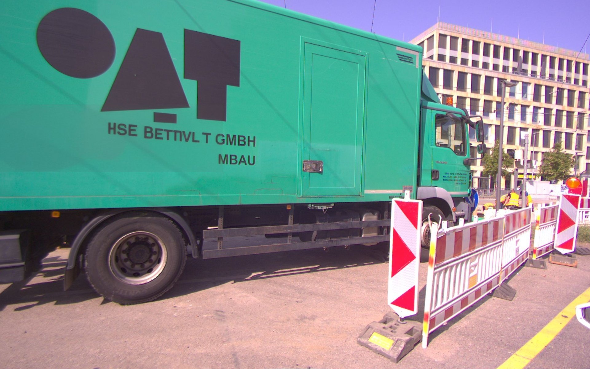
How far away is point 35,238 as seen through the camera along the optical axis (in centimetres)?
328

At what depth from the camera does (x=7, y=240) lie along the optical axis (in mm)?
3073

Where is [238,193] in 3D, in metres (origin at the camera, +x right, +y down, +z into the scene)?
(-0.75, 0.08, 3.85)

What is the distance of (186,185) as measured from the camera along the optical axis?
3.55 meters

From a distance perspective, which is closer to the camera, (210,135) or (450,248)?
(450,248)

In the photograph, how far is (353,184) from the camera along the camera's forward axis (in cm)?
460

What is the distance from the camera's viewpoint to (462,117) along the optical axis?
238 inches

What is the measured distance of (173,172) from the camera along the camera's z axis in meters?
3.50

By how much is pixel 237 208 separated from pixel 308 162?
3.81ft

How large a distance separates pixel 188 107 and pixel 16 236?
2398mm

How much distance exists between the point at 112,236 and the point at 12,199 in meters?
0.90

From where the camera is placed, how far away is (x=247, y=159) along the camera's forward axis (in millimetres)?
3852

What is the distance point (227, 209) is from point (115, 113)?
62.4 inches

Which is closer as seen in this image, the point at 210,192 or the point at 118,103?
the point at 118,103

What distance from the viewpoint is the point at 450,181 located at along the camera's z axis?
5797 millimetres

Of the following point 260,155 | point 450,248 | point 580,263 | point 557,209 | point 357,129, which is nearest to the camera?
point 450,248

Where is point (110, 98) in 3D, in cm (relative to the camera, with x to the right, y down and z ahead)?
(-195, -89, 316)

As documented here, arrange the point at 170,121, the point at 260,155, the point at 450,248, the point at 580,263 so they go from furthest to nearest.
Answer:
the point at 580,263
the point at 260,155
the point at 170,121
the point at 450,248

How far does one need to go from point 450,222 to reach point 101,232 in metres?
5.57

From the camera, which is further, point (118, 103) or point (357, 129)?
point (357, 129)

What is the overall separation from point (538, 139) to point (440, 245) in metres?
65.6

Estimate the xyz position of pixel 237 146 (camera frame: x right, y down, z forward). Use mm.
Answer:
(-751, -489, 3793)

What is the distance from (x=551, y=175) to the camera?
149ft
